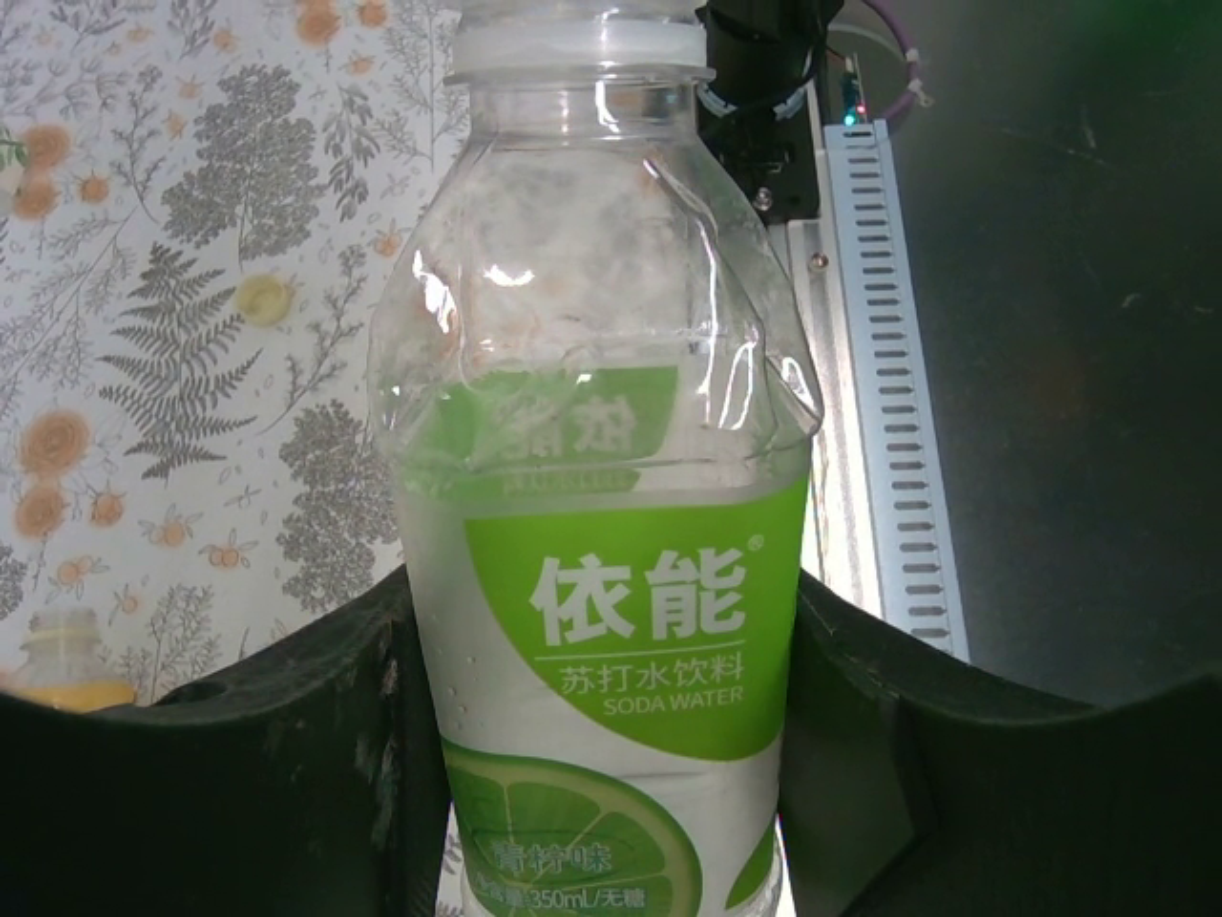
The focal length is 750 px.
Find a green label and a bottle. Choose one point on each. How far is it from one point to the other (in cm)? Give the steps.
Green label: pixel (652, 616), depth ≈ 9.0 cm
Bottle: pixel (596, 392), depth ≈ 8.2 cm
Difference in the image plane ≈ 2.7 cm
Depth difference = 9.0 - 8.2 = 0.8 cm
Total distance = √(difference in the image plane² + depth difference²) = √(2.7² + 0.8²) = 2.8 cm
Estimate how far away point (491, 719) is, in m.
0.10
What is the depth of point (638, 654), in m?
0.09
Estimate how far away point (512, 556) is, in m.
0.09
